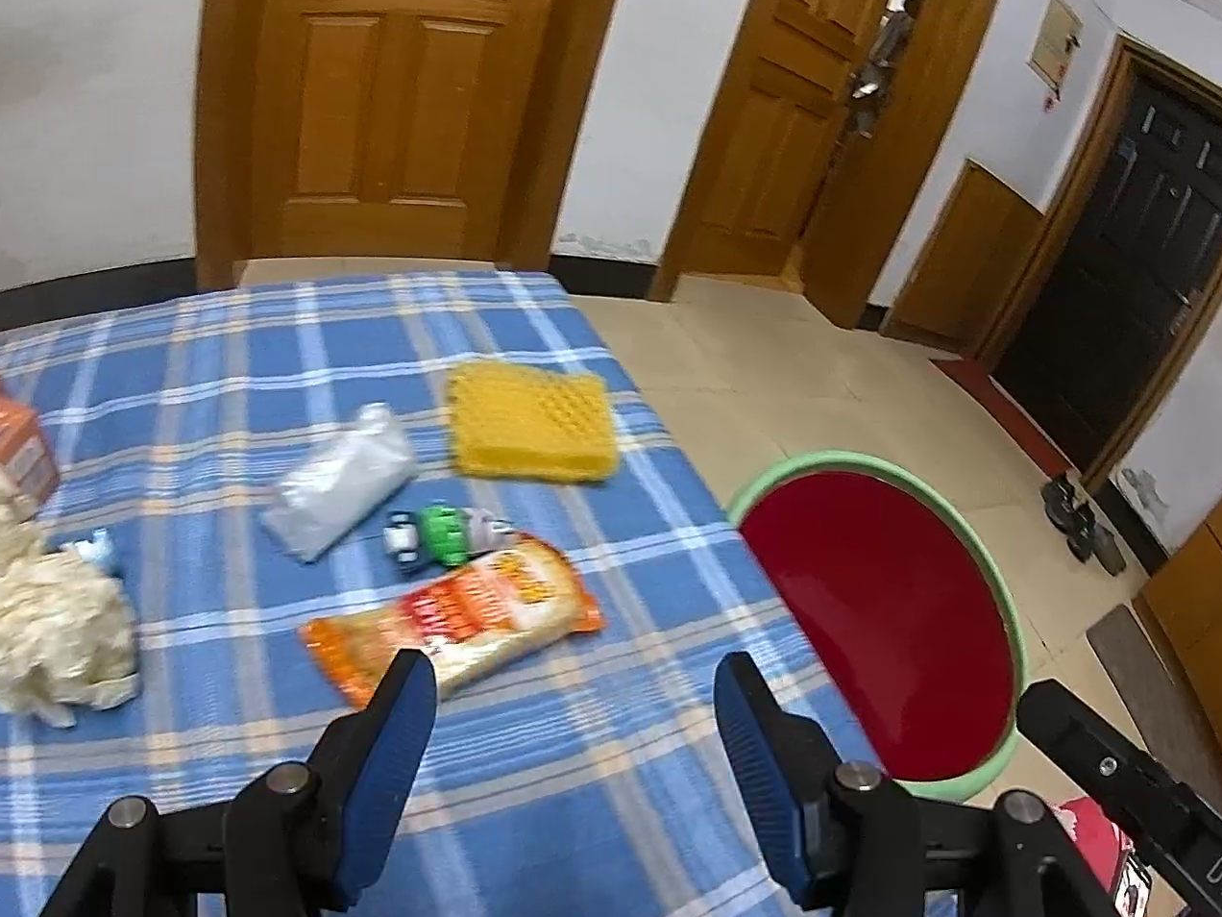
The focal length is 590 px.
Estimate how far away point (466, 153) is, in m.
1.445
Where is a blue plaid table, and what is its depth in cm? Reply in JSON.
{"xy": [551, 836], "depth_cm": 17.2}
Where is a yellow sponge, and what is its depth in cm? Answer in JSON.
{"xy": [532, 423], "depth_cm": 28.6}
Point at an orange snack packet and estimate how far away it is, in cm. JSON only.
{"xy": [460, 620], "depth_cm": 19.7}
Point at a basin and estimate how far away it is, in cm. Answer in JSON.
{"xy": [878, 615], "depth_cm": 45.0}
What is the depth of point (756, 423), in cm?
143.7
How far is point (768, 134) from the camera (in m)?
1.724
